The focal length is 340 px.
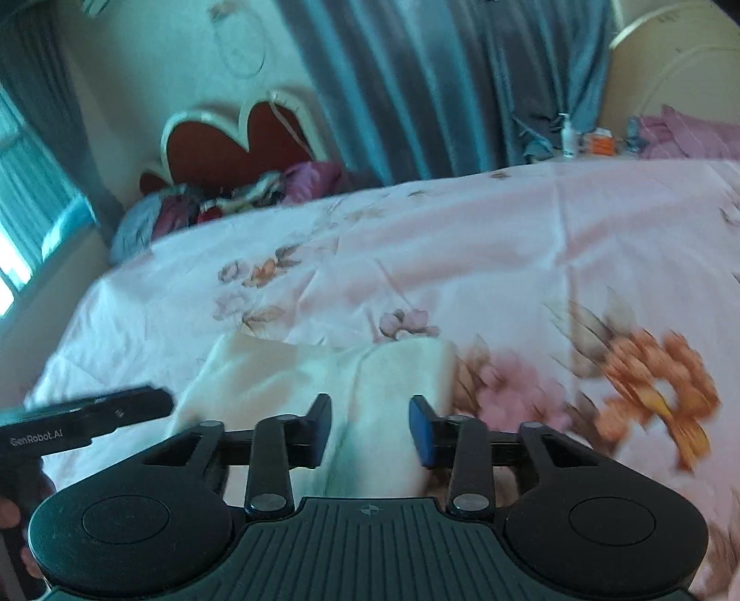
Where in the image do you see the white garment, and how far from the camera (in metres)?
(287,375), 0.215 metres

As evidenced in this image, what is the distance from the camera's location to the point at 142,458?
0.208 ft

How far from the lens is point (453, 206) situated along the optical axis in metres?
0.358

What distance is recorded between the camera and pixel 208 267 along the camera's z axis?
0.468 metres

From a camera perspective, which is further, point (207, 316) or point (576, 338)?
point (207, 316)

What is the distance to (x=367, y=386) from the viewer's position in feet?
0.624

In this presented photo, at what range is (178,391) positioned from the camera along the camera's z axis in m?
0.315

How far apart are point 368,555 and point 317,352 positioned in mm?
204

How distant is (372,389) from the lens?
186 mm

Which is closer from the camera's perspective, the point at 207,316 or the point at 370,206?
the point at 207,316

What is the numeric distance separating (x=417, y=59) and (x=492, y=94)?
1.091ft

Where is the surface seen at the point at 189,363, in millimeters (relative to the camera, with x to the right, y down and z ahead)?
(-197, 49, 340)

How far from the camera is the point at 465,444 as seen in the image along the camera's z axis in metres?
0.080

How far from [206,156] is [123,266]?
1.408 m

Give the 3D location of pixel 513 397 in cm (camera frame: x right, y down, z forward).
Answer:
(9.0, 4.9, 20.1)

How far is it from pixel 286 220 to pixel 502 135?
1.142m

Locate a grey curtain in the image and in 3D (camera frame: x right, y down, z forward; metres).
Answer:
[416,78], at (0.189, -0.979, 1.148)

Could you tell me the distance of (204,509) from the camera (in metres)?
0.051

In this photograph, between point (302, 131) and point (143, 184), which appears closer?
point (302, 131)
